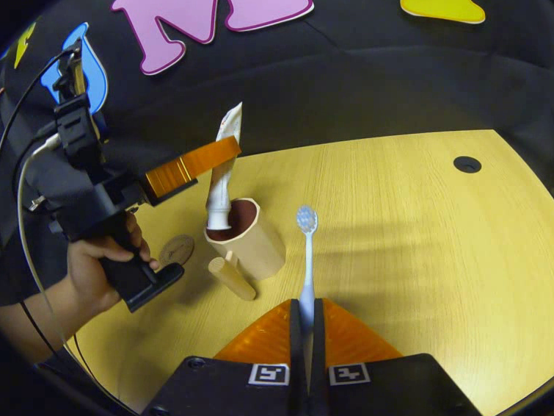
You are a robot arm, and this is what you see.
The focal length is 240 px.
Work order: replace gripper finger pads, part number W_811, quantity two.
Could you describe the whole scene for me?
A light wood-coloured table stands against a black backdrop with colourful cut-out shapes on it. A tan mug holding a white tube sits on the table, and a gripper with orange parts holds a toothbrush in the foreground. On the left, a hand grips another black device with an orange finger close to the tube.
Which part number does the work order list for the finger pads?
W_811
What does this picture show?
It shows two black and orange grippers at work over a wood-coloured table, one with a toothbrush and the other by a white tube in a mug.
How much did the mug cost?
The photo can't tell me that.
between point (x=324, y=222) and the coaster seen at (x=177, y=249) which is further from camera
the coaster seen at (x=177, y=249)
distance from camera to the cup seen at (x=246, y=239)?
10.1 inches
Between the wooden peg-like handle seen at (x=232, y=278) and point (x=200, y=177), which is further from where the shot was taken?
point (x=200, y=177)
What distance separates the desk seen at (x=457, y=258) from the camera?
8.3 inches
